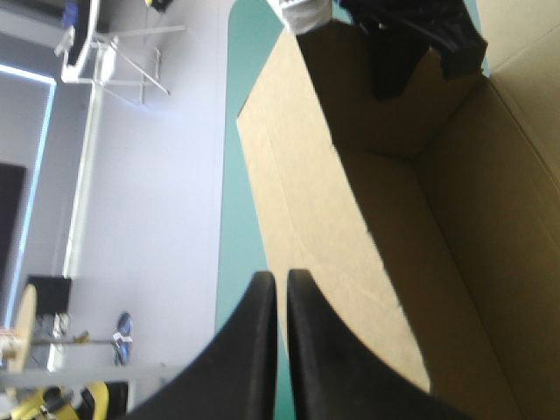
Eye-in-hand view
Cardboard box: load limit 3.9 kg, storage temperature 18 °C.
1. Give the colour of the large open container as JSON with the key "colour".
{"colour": "brown"}
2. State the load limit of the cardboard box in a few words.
3.9 kg
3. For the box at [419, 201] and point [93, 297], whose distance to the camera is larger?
point [93, 297]
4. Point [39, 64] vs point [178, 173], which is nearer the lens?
point [178, 173]
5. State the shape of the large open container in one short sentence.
It is a rectangular box with flat sides and straight edges.
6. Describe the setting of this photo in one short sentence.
It looks like an indoor workspace with a pale floor and equipment in the background.
